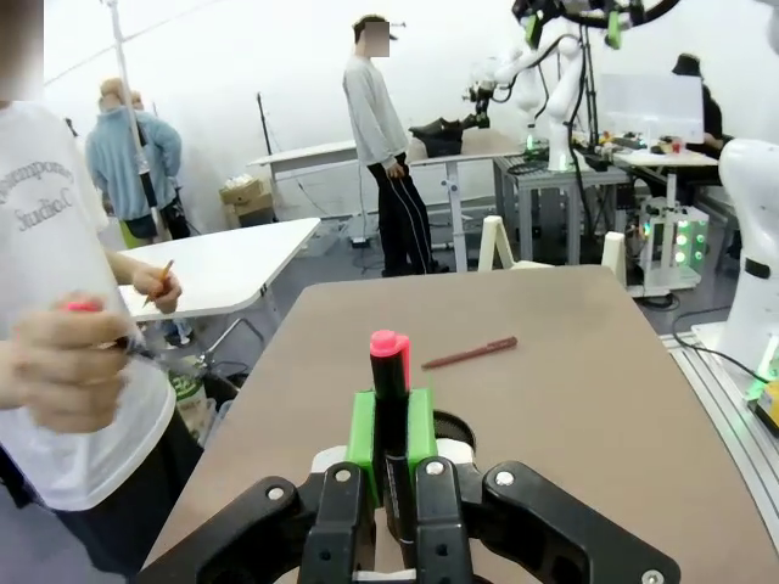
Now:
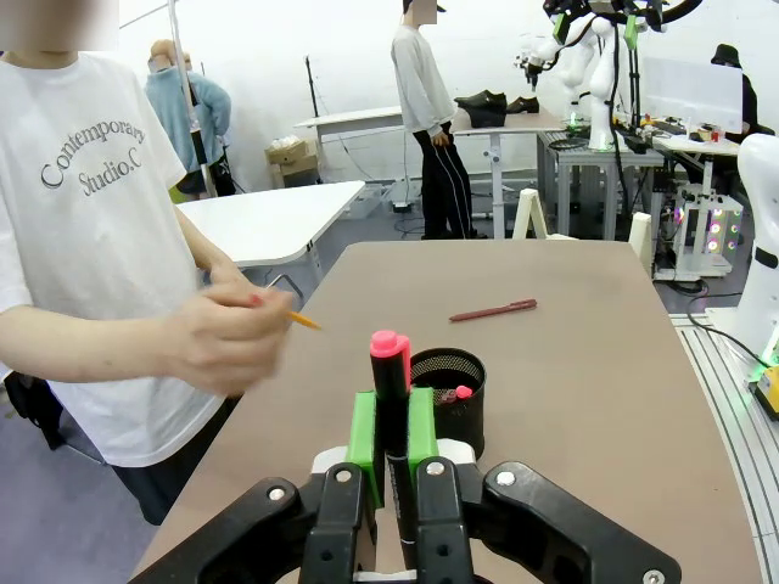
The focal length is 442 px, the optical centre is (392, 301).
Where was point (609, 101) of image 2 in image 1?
[568, 121]
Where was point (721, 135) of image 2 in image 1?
[682, 146]
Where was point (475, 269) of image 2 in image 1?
[445, 306]
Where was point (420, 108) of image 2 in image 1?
[374, 141]
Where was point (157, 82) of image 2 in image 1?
[106, 122]
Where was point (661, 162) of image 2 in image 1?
[624, 178]
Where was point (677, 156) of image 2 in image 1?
[638, 171]
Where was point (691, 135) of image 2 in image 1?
[652, 149]
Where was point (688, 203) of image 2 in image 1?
[653, 218]
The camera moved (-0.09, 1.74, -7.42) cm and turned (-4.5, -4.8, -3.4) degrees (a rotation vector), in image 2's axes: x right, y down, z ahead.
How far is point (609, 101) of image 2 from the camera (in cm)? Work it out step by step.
Same point in image 1: (568, 121)
Lens distortion: too large to triangulate
Depth ≈ 195.1 cm
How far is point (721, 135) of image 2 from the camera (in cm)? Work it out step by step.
Same point in image 1: (682, 146)
Lens distortion: too large to triangulate
Depth ≈ 187.7 cm
